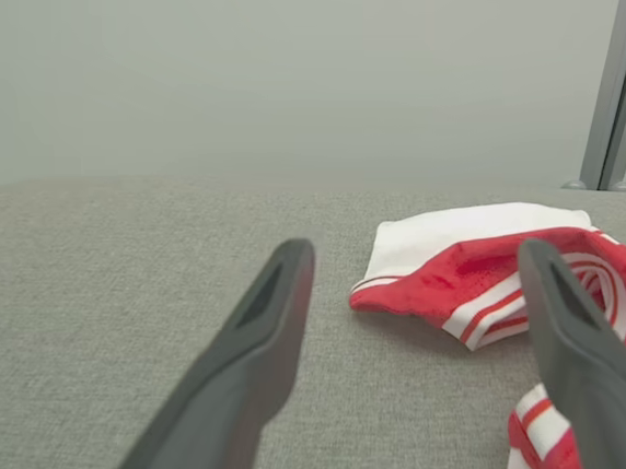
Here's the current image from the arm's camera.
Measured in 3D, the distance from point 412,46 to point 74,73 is 0.451 meters.
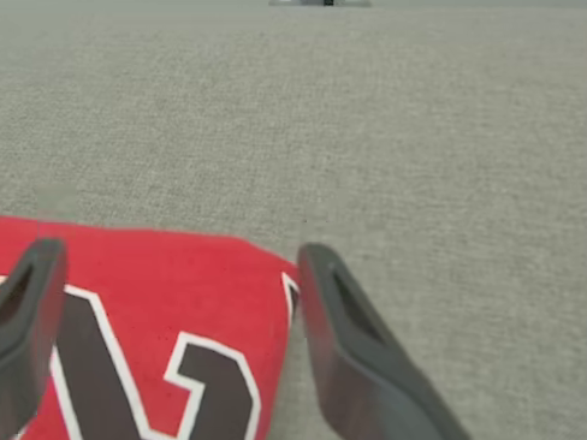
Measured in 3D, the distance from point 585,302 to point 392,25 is 0.199 meters.
